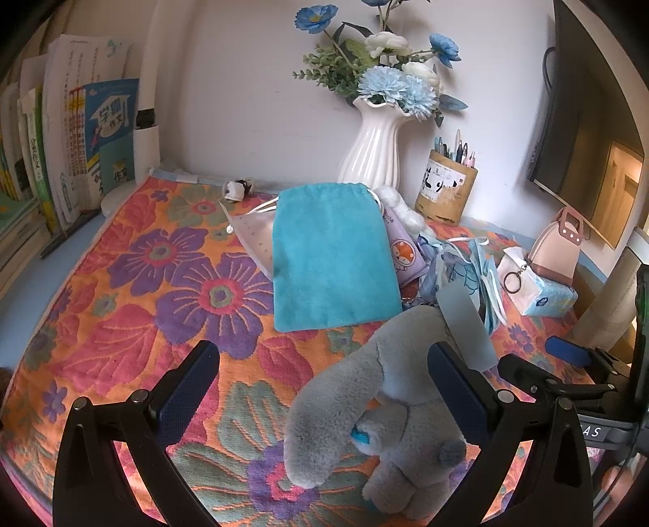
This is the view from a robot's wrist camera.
- distance from camera to the floral cloth near [134, 308]: 16 centimetres
- camera-to-teal drawstring pouch near [331, 256] distance: 21 centimetres
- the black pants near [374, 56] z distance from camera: can't see any black pants
